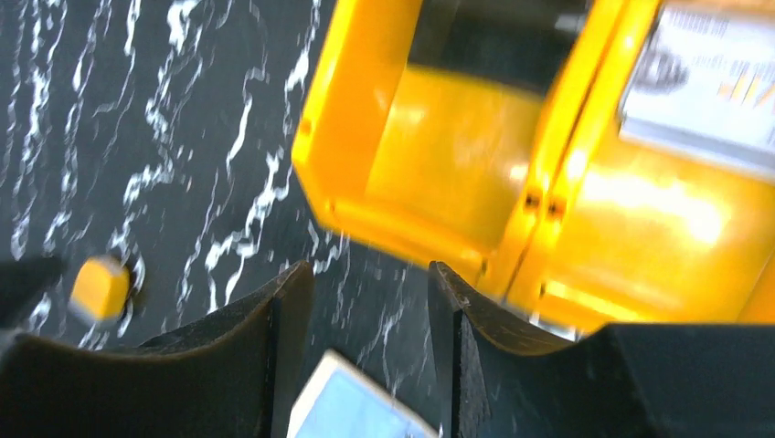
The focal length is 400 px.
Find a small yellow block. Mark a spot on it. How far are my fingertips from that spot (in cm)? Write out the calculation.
Where the fingertips would meet: pixel (367, 270), depth ≈ 14.9 cm
Small yellow block: pixel (100, 289), depth ≈ 34.4 cm
Forward = object depth - fingertip depth = 34.4 - 14.9 = 19.5 cm
Right of the fingertips ≈ -24.4 cm
Down from the fingertips ≈ 4.1 cm
Distance = sqrt(forward^2 + right^2 + down^2) = sqrt(19.5^2 + (-24.4)^2 + 4.1^2) = 31.5 cm
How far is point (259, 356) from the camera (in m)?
0.084
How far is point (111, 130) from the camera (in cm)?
35.6
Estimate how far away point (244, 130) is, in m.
0.304
